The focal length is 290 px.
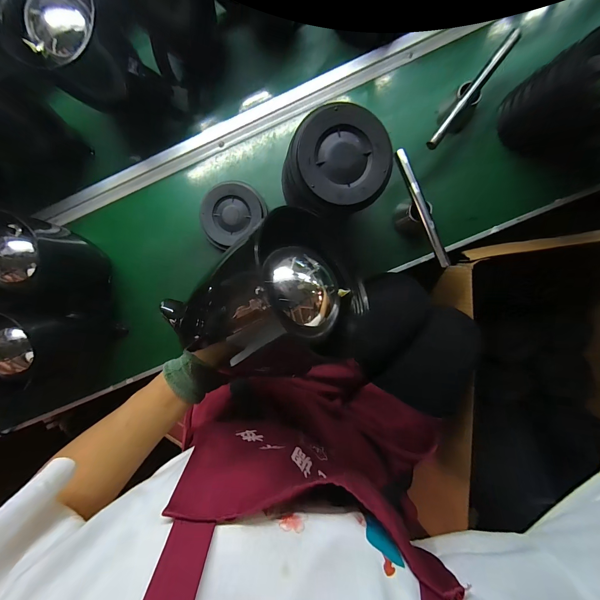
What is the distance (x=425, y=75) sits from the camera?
493 mm

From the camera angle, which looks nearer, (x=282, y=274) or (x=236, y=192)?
(x=282, y=274)

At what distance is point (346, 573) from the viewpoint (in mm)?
181

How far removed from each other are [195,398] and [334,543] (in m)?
0.226

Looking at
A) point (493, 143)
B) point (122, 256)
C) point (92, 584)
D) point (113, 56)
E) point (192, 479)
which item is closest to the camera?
point (92, 584)

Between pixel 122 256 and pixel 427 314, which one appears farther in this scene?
pixel 122 256

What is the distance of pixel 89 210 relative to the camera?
0.552m

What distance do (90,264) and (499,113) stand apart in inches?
30.03

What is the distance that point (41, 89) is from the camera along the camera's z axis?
1.537ft

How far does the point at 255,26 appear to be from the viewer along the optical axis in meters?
0.492

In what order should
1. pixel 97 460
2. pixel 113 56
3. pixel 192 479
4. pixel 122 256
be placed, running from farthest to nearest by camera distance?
pixel 122 256, pixel 113 56, pixel 97 460, pixel 192 479

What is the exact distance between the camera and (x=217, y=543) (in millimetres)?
182

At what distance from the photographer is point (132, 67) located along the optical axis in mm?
413

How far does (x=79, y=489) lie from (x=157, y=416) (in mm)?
94

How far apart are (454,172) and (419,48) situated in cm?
21.5

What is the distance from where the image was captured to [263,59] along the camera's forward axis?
0.528m

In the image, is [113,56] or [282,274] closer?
[282,274]

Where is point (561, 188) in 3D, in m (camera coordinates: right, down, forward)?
(0.458, -0.195, 0.499)

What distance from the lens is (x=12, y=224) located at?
1.279 feet

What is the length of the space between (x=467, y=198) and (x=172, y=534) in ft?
2.050

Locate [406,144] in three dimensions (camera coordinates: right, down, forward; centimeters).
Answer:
(19.1, -27.8, 51.1)

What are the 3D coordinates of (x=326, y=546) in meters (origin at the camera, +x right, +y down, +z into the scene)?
(0.019, 0.171, 0.198)

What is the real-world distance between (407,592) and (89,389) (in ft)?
1.993
